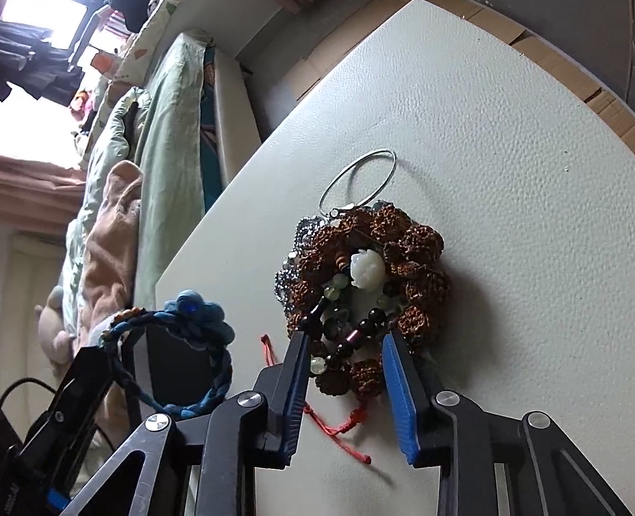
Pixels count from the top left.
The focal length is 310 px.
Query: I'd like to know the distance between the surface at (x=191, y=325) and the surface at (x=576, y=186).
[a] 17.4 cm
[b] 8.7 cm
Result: a
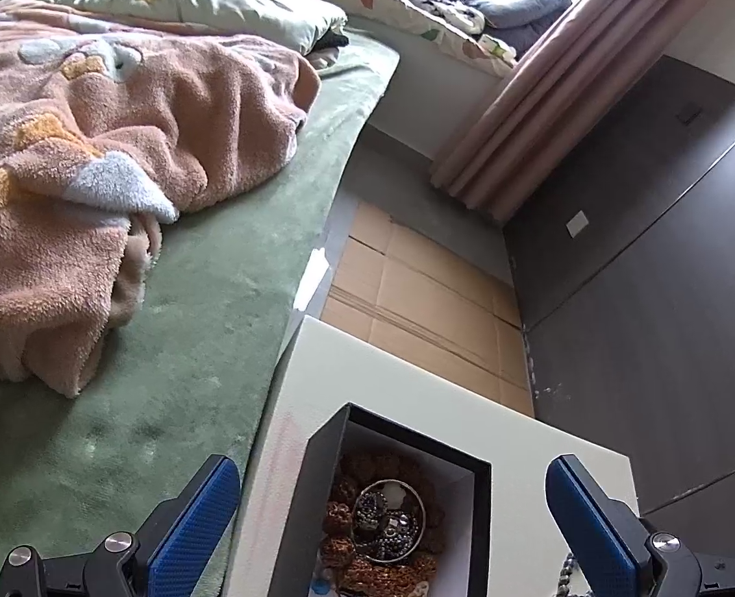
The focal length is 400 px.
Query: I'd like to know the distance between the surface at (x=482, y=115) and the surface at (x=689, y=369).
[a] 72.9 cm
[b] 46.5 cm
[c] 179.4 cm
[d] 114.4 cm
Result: d
